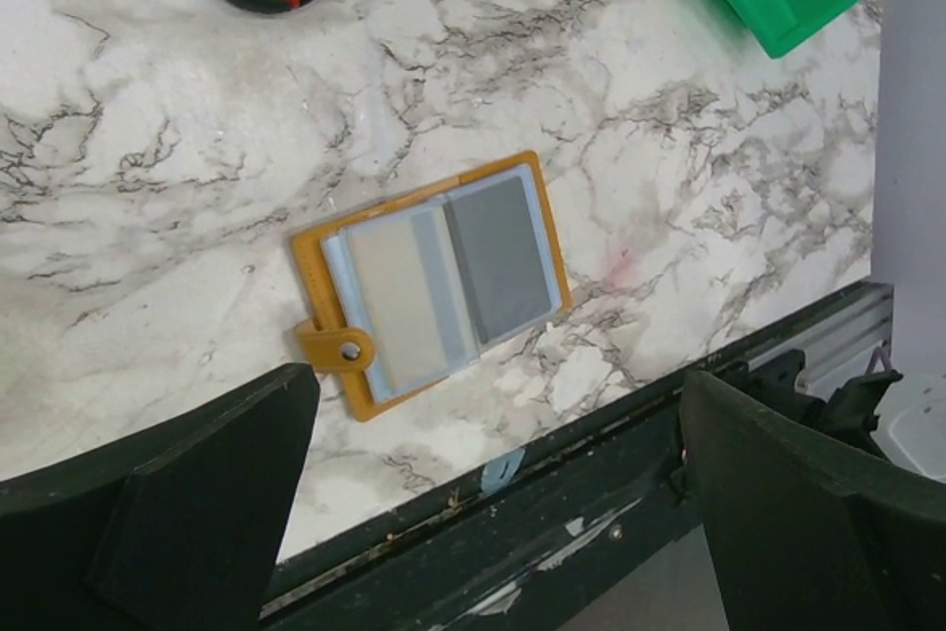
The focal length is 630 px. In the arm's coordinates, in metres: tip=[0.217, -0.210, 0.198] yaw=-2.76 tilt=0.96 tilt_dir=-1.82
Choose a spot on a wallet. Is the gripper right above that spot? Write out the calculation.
Wallet: pixel (330, 346)
Where the gripper would land: (248, 304)
Gap right in the picture ≈ 0.028 m
Gap up in the picture ≈ -0.020 m
Picture right, in the arm's axes = (cos(yaw), sin(yaw)) = (cos(-2.76), sin(-2.76)) = (-0.928, -0.372)
Picture up, in the arm's axes = (-sin(yaw), cos(yaw)) = (0.372, -0.928)
Move = gap right · picture right + gap up · picture up = 0.028 · (-0.928, -0.372) + (-0.020) · (0.372, -0.928) = (-0.033, 0.008) m
Goal = tip + move = (0.217, -0.210) + (-0.033, 0.008) = (0.184, -0.202) m
Distance to move = √((-0.033)² + 0.008²) = 0.034 m
Lined up (within 0.02 m)? 0.034 ≥ 0.02, so no
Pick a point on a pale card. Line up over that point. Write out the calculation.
Pale card: pixel (394, 302)
Where the gripper would land: (248, 304)
Gap right in the picture ≈ 0.068 m
Gap up in the picture ≈ -0.005 m
Picture right, in the arm's axes = (cos(yaw), sin(yaw)) = (cos(-2.76), sin(-2.76)) = (-0.928, -0.372)
Picture up, in the arm's axes = (-sin(yaw), cos(yaw)) = (0.372, -0.928)
Move = gap right · picture right + gap up · picture up = 0.068 · (-0.928, -0.372) + (-0.005) · (0.372, -0.928) = (-0.065, -0.021) m
Goal = tip + move = (0.217, -0.210) + (-0.065, -0.021) = (0.152, -0.231) m
Distance to move = √((-0.065)² + (-0.021)²) = 0.068 m
Lined up already (within 0.02 m)? 0.068 ≥ 0.02, so no
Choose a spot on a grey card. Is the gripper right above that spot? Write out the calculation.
Grey card: pixel (500, 256)
Where the gripper would land: (248, 304)
Gap right in the picture ≈ 0.138 m
Gap up in the picture ≈ 0.016 m
Picture right, in the arm's axes = (cos(yaw), sin(yaw)) = (cos(-2.76), sin(-2.76)) = (-0.928, -0.372)
Picture up, in the arm's axes = (-sin(yaw), cos(yaw)) = (0.372, -0.928)
Move = gap right · picture right + gap up · picture up = 0.138 · (-0.928, -0.372) + 0.016 · (0.372, -0.928) = (-0.122, -0.066) m
Goal = tip + move = (0.217, -0.210) + (-0.122, -0.066) = (0.095, -0.276) m
Distance to move = √((-0.122)² + (-0.066)²) = 0.139 m
Lined up (within 0.02 m)? 0.139 ≥ 0.02, so no
